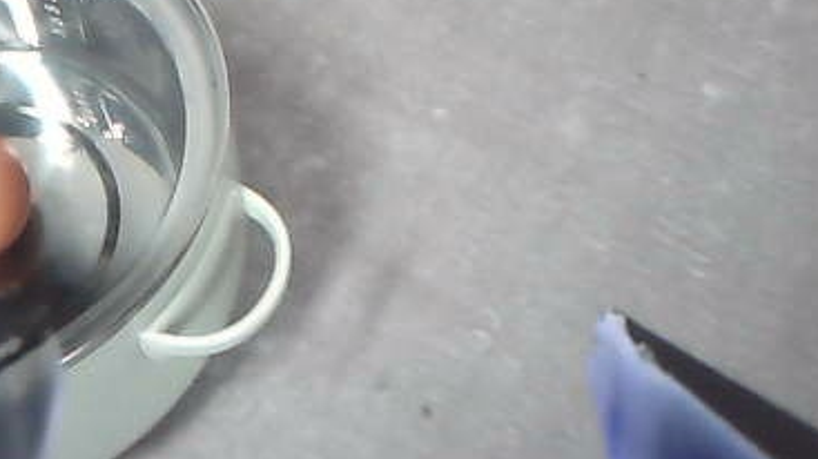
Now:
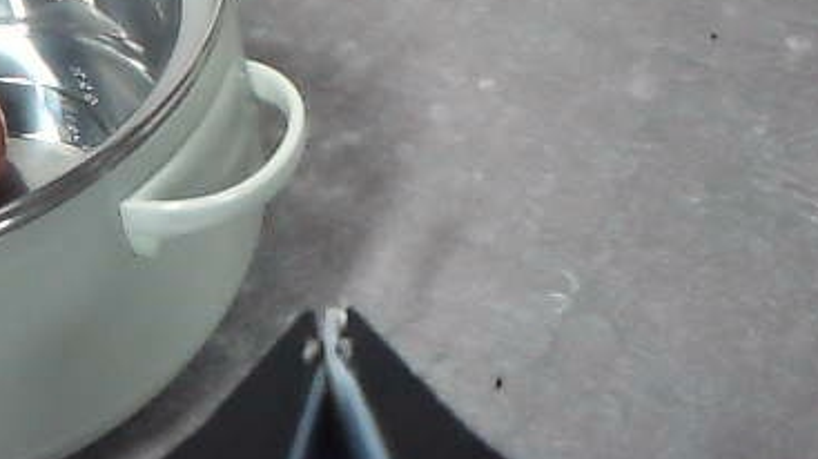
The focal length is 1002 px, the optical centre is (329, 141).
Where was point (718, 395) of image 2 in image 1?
[596, 431]
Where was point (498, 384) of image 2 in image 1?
[426, 412]
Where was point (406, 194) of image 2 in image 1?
[363, 225]
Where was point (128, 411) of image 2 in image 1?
[131, 442]
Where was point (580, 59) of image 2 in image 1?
[525, 92]
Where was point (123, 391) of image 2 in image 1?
[130, 434]
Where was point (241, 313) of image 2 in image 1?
hidden
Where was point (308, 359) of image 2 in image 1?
on the gripper
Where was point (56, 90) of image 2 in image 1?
[61, 125]
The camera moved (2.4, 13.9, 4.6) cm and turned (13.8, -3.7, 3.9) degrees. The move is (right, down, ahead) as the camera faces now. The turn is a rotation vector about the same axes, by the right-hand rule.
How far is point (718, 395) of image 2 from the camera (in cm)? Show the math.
Match in image 1: (596, 431)
Lens distortion: small
With the camera's turn undone = (596, 431) rotated by (-13.8, 3.7, -3.9) degrees = (731, 703)
Disparity in y = 703 - 395 = 308 px
Pixels from centre = 703 - 141 = 562 px
Depth = (focal length * move down - pixels from centre * move ahead) / disparity = (1002 * 13.9 - 562 * 4.6) / 308 = (13927.8 - 2585.2) / 308 = 11342.6 / 308 = 36.8 cm
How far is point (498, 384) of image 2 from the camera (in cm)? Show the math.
Match in image 1: (426, 412)
Lens distortion: small
With the camera's turn undone = (426, 412) rotated by (-13.8, 3.7, -3.9) degrees = (535, 688)
Disparity in y = 688 - 384 = 304 px
Pixels from centre = 688 - 141 = 547 px
Depth = (focal length * move down - pixels from centre * move ahead) / disparity = (1002 * 13.9 - 547 * 4.6) / 304 = (13927.8 - 2516.2) / 304 = 11411.6 / 304 = 37.5 cm
